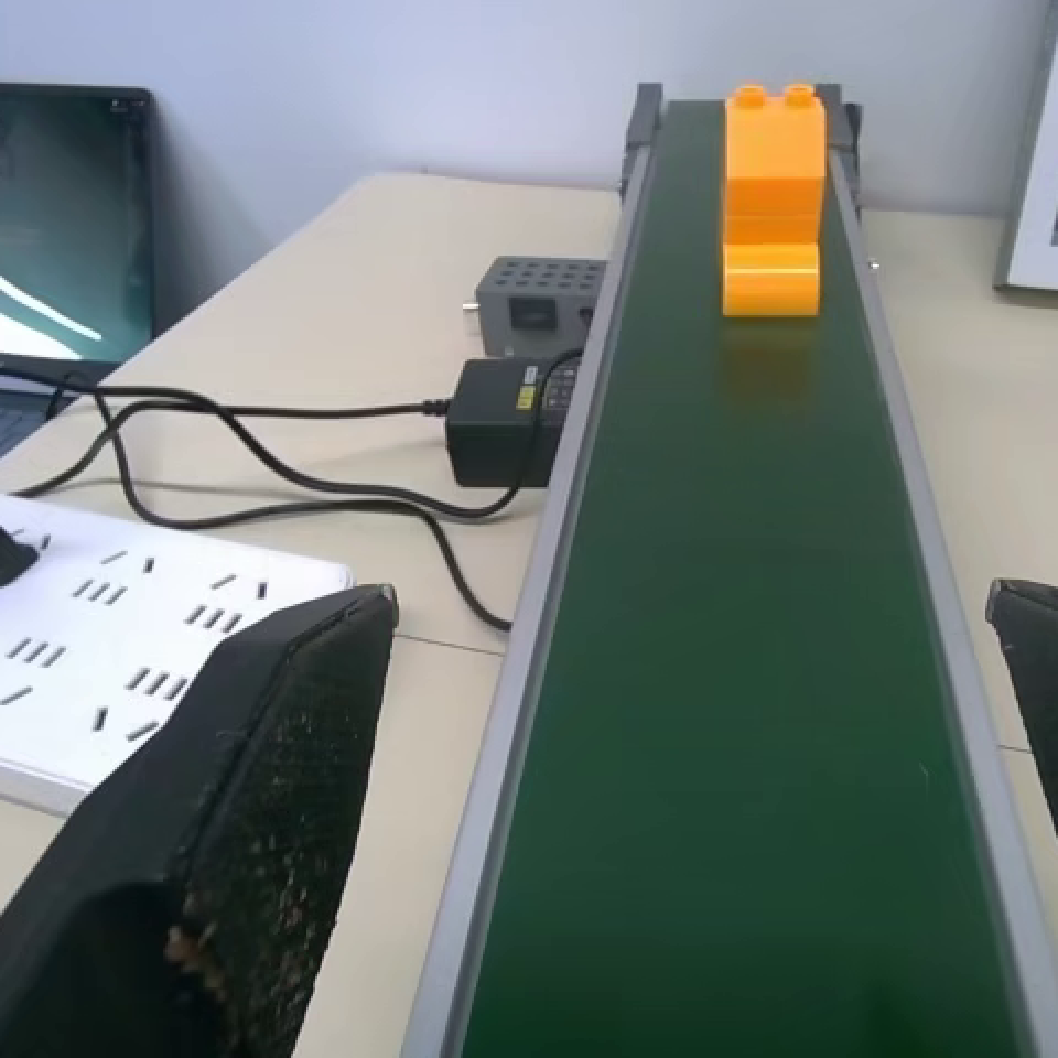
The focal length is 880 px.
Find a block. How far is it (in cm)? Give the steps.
Pixel: (774, 199)
Opposite edges: (774, 93), (774, 316)
Apparent span = 316 - 93 = 223 px
Actual span: about 7.6 cm
Distance from the camera = focal length * actual span / apparent span = 880 * 7.6 / 223 = 30.0 cm
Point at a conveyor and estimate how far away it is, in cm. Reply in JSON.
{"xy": [765, 664], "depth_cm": 18.3}
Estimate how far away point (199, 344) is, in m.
0.460
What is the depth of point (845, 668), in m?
0.181
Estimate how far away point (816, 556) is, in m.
0.206
